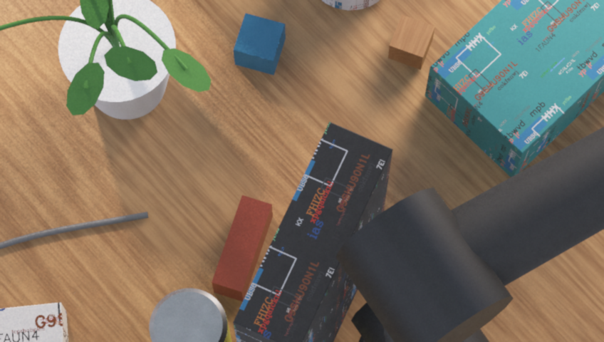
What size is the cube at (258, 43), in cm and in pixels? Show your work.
Real span ~ 5.0 cm
Edge pixels: (252, 68), (266, 18)
Apparent span = sqrt((266 - 252)**2 + (68 - 18)**2) = 52 px
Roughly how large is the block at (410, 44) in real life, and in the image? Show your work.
Real span ~ 4.3 cm
Edge pixels: (403, 63), (419, 21)
Apparent span = sqrt((419 - 403)**2 + (63 - 21)**2) = 45 px
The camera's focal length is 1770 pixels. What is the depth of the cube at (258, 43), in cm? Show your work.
Distance from the camera = focal length * real span / apparent span = 1770 * 5.0 / 52 = 170.2 cm
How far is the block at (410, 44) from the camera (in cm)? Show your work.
Distance from the camera = focal length * real span / apparent span = 1770 * 4.3 / 45 = 169.1 cm
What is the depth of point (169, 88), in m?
1.68
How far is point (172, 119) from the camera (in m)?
1.67
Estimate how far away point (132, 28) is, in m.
1.60
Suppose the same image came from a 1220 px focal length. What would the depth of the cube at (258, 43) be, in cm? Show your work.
Distance from the camera = focal length * real span / apparent span = 1220 * 5.0 / 52 = 117.3 cm
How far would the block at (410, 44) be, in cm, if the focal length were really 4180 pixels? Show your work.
Distance from the camera = focal length * real span / apparent span = 4180 * 4.3 / 45 = 399.4 cm
